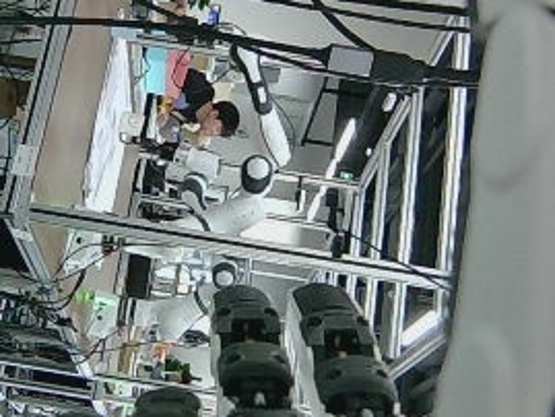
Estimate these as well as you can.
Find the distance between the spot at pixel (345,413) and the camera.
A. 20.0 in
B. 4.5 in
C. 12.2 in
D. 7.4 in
D
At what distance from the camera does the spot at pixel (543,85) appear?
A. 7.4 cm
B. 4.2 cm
A
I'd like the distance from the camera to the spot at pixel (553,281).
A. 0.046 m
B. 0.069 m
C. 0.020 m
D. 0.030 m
B
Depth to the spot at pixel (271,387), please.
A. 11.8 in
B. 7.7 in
B
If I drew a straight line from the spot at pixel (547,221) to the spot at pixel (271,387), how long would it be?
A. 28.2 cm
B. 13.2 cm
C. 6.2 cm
B
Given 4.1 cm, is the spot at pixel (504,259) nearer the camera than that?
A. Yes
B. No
B
